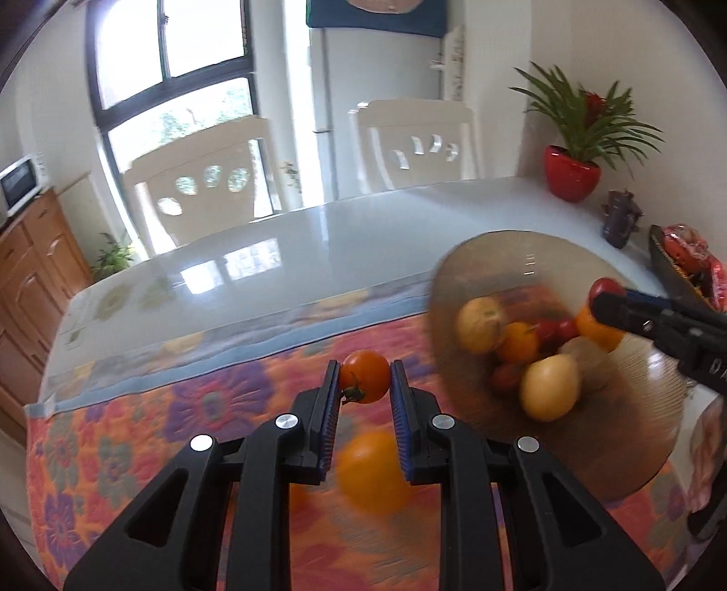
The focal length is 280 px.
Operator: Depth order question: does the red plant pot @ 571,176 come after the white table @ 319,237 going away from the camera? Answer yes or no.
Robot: Yes
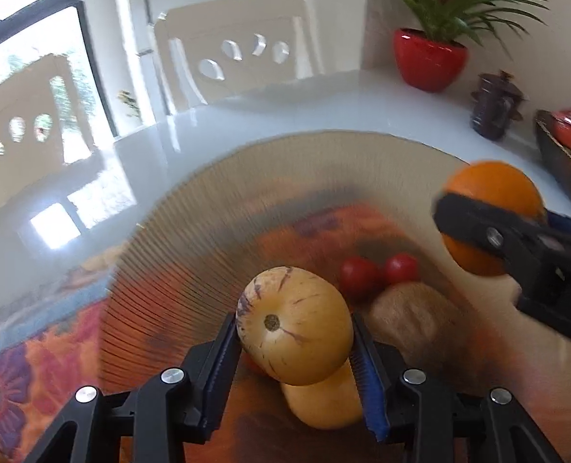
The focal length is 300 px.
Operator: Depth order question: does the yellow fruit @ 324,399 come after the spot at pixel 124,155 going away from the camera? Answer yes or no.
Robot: No
